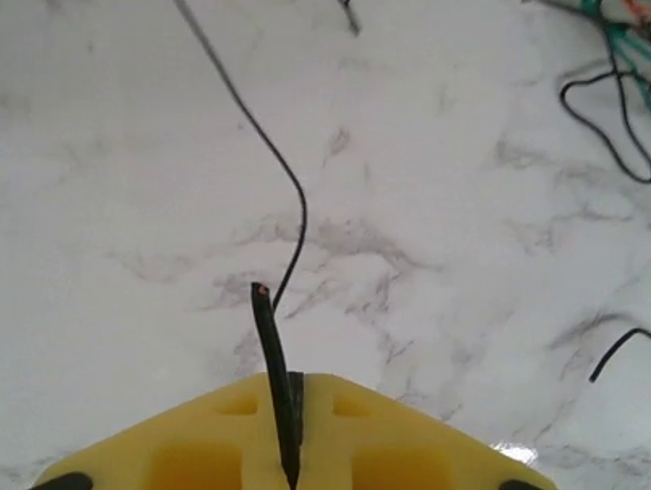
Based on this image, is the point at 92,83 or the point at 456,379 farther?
the point at 456,379

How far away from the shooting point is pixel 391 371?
0.987 feet

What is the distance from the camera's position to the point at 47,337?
0.850ft

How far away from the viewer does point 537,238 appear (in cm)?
32.3

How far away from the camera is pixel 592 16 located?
1.092 ft

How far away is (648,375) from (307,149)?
0.705 ft

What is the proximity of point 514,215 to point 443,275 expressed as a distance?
0.160 feet

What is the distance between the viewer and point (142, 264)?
270 mm

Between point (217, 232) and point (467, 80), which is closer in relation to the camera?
point (217, 232)

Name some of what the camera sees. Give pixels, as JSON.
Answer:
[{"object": "long black cable", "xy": [275, 371]}]

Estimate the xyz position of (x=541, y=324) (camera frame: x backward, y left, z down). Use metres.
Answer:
(-0.323, -0.108, 0.039)

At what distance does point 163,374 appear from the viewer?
0.272m

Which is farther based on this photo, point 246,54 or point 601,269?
point 601,269

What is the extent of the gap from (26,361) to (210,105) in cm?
13.4

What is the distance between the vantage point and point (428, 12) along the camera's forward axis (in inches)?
12.14

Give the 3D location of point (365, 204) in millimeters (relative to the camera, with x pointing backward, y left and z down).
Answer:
(-298, -19, -19)

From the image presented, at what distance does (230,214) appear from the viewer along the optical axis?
0.920ft

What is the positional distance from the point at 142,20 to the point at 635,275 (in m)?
0.278
